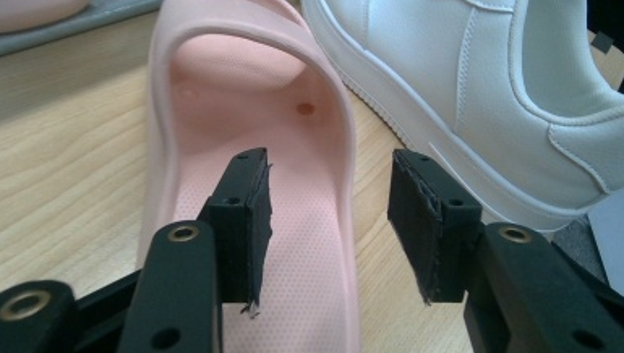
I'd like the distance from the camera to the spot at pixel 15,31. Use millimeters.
approximately 192 mm
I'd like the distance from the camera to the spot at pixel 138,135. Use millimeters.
approximately 190 mm
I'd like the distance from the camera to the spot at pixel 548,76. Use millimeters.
approximately 170 mm
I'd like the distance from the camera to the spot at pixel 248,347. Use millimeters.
approximately 134 mm
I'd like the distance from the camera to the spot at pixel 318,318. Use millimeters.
approximately 149 mm
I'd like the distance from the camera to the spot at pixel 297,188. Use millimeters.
approximately 182 mm
